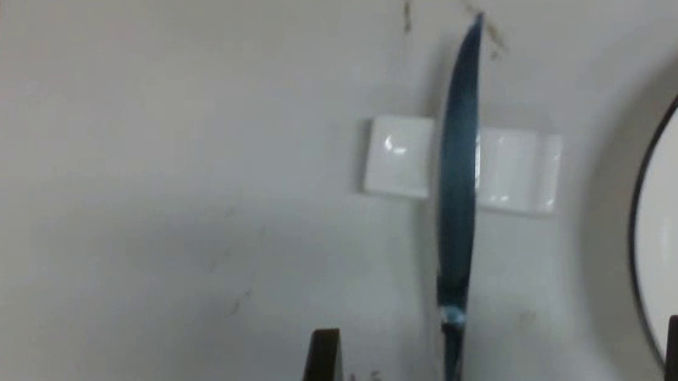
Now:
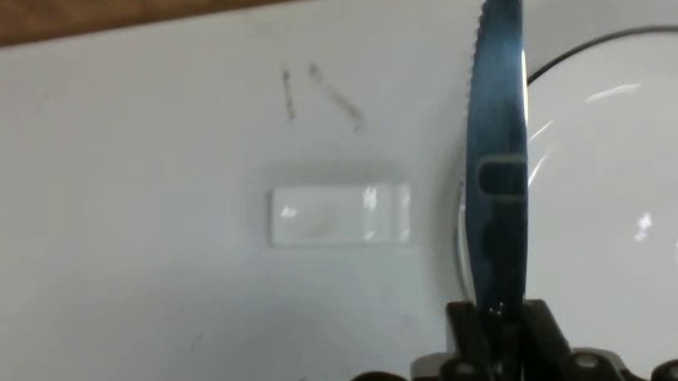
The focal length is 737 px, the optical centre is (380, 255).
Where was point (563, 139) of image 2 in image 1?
out of view
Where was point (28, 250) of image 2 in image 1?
[42, 156]
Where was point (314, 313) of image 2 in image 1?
[402, 289]
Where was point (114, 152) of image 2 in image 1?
[169, 43]
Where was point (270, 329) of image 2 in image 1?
[341, 301]
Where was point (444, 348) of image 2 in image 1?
[571, 361]
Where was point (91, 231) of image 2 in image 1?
[126, 142]
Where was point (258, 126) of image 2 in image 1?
[363, 35]
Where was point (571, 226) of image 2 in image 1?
out of view
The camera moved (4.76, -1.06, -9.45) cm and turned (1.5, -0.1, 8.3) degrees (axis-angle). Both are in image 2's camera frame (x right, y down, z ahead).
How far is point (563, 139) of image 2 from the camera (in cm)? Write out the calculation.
Same point in image 1: out of view, so can't triangulate
Estimated depth ≈ 36.9 cm
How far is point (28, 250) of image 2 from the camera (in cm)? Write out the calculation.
Same point in image 1: (42, 156)
Lens distortion: small
Without the rotation = (42, 156) rotated by (-1.5, 0.1, -8.3) degrees = (35, 225)
Parallax in y = 225 - 250 = -25 px
Pixels from centre = 225 - 255 = -30 px
Depth = (focal length × move down - pixels from centre × move ahead) / parallax = (737 × (-1.06) - (-30) × (-9.45)) / (-25) = (-781.22 - 283.5) / (-25) = -1064.72 / (-25) = 42.6 cm
